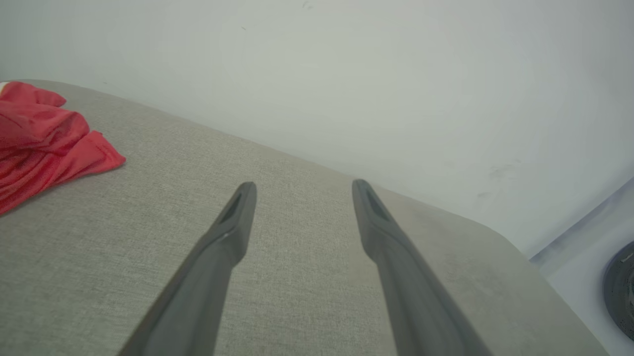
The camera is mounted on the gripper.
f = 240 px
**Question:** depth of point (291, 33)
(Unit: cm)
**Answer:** 52.1 cm or so.

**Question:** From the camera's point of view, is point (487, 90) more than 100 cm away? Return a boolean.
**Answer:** False

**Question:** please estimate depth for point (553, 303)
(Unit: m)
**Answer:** Estimated at 0.434 m.

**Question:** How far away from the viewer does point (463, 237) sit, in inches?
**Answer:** That's 19.2 in.

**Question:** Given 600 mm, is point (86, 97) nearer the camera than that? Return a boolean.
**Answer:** True

